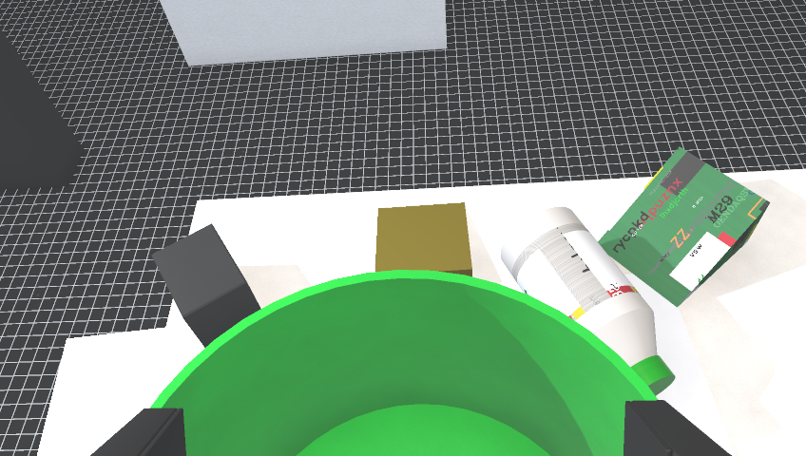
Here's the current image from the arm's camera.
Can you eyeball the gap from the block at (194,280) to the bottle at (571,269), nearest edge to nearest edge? about 0.159m
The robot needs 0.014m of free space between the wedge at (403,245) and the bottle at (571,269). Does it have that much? yes
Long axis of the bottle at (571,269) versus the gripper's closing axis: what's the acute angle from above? about 66°
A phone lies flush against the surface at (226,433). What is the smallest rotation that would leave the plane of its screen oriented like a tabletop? about 89°
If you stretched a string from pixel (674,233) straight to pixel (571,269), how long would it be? about 0.098m
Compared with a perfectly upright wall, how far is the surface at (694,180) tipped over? about 60°
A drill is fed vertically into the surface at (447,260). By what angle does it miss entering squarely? about 13°
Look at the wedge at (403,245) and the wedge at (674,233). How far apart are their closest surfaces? about 0.086m
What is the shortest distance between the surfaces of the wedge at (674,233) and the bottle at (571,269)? about 0.024m
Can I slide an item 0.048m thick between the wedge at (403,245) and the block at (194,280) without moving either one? yes
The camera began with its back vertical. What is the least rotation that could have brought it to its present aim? about 53°
